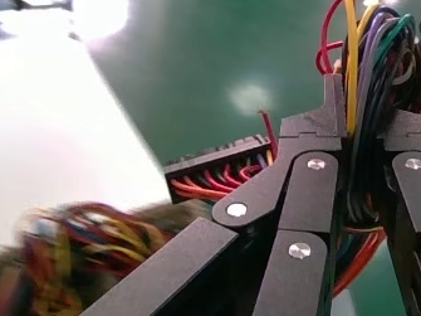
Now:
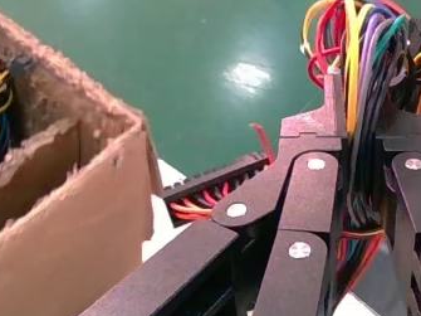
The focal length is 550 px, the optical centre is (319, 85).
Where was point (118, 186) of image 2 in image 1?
out of view
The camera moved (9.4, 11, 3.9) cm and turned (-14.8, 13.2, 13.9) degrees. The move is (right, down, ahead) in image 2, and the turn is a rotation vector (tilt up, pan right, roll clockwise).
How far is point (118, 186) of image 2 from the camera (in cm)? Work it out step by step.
In image 1: out of view, so can't triangulate
Depth by eye ≈ 36.5 cm
